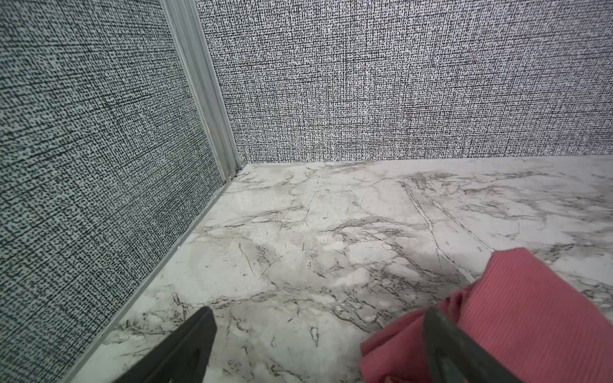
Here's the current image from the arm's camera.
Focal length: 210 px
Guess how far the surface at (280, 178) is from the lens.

Close to 16.9 inches.

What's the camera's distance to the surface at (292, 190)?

The depth is 15.6 inches.

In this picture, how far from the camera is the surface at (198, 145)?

The camera is 17.6 inches from the surface at (198, 145).

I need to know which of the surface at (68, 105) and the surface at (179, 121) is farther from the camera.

The surface at (179, 121).

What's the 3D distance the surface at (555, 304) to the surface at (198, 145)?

Best guess: 20.8 inches.

